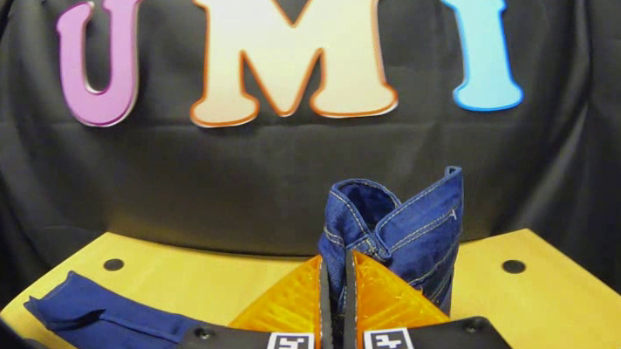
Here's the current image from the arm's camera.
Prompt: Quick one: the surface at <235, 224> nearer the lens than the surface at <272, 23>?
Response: Nope.

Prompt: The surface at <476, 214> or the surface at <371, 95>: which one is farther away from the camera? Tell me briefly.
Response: It would be the surface at <476, 214>.

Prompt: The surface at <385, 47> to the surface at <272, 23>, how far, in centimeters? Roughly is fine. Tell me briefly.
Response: Straight line: 21 cm.

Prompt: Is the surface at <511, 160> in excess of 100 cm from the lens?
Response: Nope.

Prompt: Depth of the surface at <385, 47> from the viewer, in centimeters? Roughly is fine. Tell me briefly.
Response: Roughly 44 cm.

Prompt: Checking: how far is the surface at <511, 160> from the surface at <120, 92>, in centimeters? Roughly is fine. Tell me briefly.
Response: I'd say 88 cm.

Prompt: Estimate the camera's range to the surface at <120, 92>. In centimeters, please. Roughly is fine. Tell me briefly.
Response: 46 cm, roughly.

